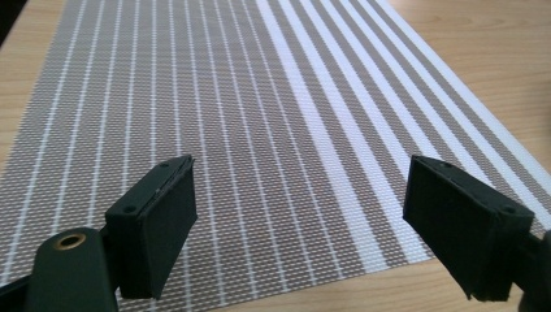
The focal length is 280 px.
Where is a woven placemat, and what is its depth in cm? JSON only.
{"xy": [300, 91], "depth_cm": 19.2}
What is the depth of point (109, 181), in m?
0.133
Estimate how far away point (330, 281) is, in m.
0.120
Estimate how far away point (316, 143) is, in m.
0.166
